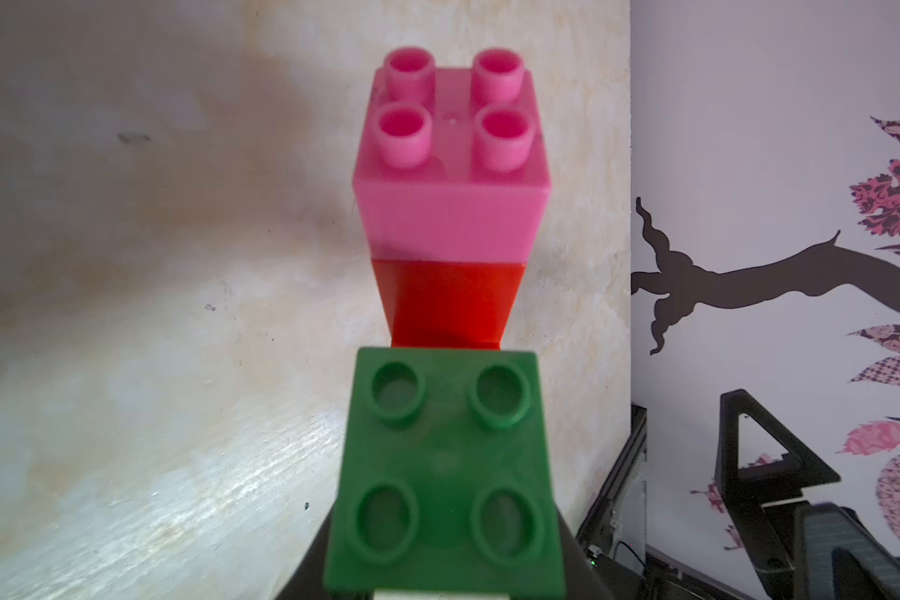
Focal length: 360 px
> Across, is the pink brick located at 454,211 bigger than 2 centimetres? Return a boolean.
true
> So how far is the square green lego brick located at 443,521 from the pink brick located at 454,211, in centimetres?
Approximately 4.6 centimetres.
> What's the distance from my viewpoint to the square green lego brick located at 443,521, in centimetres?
Maybe 5.4 centimetres.
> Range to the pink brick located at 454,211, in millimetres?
Looks like 63 millimetres.
